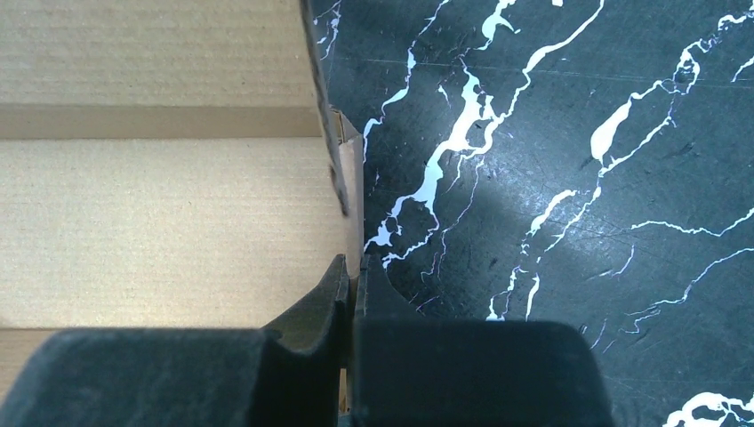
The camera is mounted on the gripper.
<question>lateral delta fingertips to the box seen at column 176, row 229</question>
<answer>left 84 millimeters</answer>
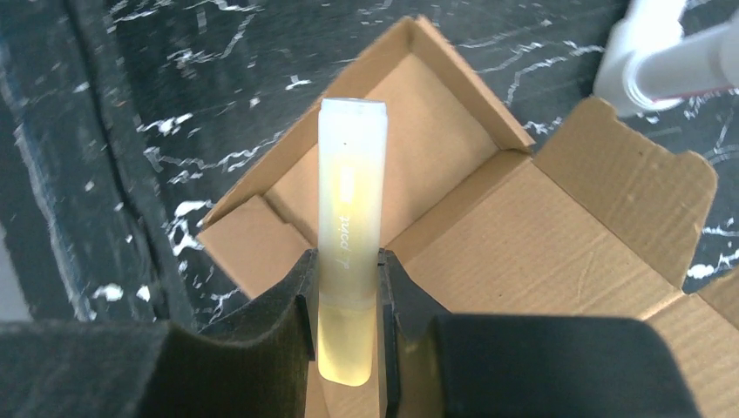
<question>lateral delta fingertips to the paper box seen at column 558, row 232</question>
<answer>right 96 millimeters</answer>
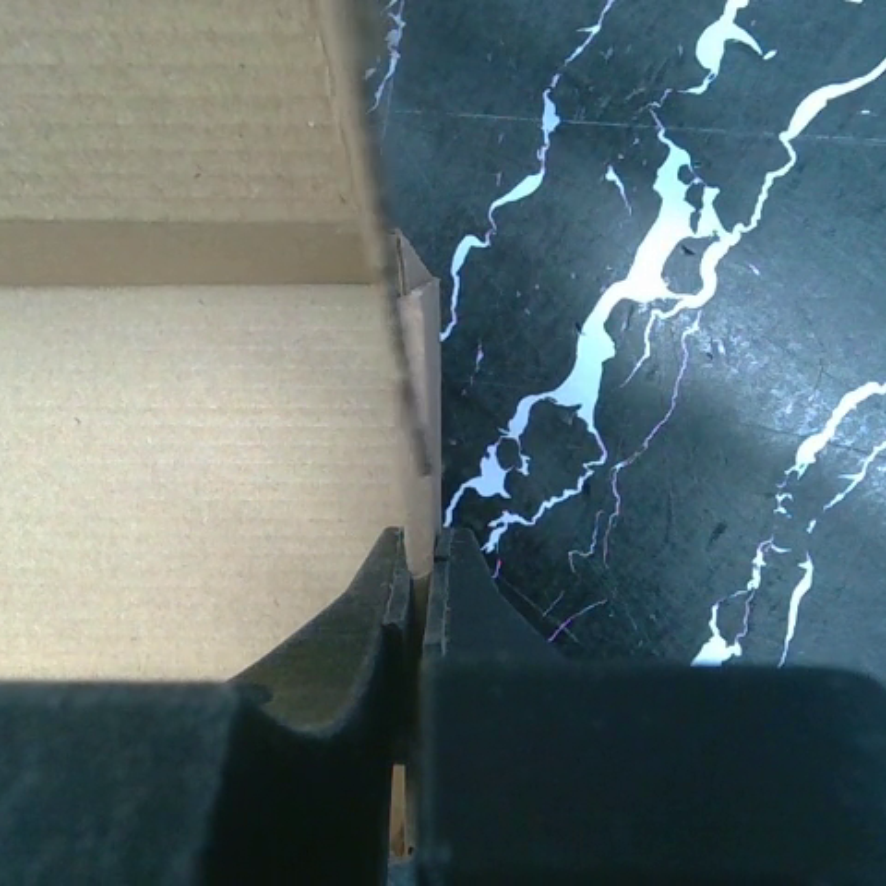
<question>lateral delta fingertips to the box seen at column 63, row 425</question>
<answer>left 77 millimeters</answer>
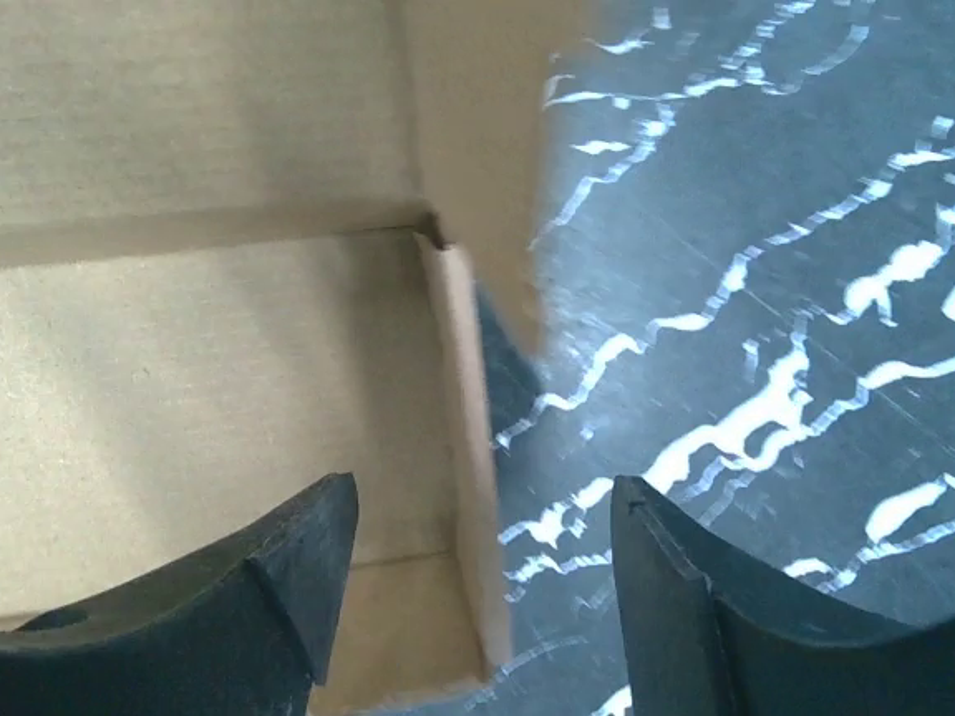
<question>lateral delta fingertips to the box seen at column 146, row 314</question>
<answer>left 79 millimeters</answer>
